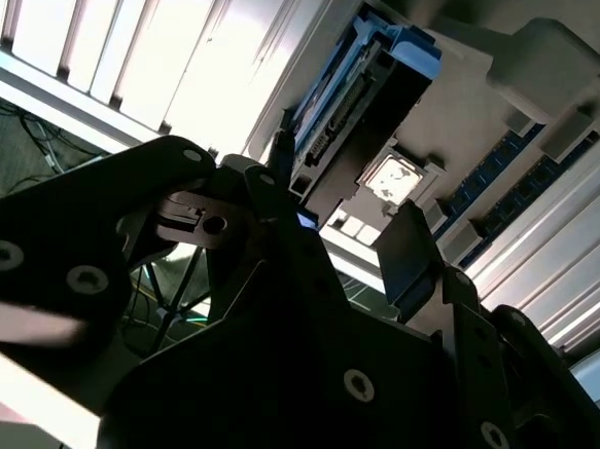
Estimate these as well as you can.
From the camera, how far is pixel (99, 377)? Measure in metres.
0.064
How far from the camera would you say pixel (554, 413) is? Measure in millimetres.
94
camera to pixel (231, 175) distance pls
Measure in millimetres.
115
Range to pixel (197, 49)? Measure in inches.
11.1
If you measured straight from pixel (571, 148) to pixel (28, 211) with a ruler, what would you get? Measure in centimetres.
31.3
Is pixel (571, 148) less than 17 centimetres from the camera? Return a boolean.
false
